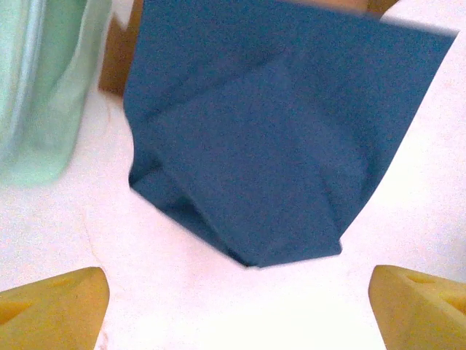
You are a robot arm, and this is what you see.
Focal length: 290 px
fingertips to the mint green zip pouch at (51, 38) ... 204 millimeters
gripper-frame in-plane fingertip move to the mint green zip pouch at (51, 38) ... 126 millimeters left / 72 millimeters up
